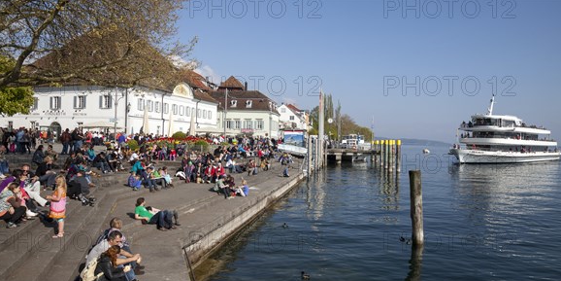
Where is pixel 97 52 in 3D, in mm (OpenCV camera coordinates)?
(-5237, -2500, 13334)

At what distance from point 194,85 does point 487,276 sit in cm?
5194

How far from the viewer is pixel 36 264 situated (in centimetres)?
804

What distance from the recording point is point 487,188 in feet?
125

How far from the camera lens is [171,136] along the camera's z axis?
35.4 m

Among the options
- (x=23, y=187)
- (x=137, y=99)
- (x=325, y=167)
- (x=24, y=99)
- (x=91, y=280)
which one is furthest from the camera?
(x=325, y=167)

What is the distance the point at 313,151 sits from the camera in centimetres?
4747

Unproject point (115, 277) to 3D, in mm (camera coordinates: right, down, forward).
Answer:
(-2742, 2268, 7704)

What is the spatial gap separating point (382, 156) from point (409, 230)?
120 feet

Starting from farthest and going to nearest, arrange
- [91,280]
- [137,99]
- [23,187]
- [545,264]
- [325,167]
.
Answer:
[325,167] → [137,99] → [545,264] → [23,187] → [91,280]

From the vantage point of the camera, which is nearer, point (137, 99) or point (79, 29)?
point (79, 29)

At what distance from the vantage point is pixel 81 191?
42.5 feet

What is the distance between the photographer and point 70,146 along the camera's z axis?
23370 mm

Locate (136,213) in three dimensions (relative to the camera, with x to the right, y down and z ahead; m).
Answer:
(-3.91, 1.97, 12.61)

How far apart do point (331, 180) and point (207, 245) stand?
88.9 ft

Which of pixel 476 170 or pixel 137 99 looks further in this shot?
pixel 476 170

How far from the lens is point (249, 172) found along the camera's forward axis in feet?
95.4

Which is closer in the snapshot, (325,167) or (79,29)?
(79,29)

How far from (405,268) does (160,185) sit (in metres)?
10.5

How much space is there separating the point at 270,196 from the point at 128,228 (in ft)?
40.5

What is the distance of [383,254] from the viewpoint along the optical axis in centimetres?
1536

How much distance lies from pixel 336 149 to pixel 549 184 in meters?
26.4

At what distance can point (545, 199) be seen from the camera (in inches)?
1220
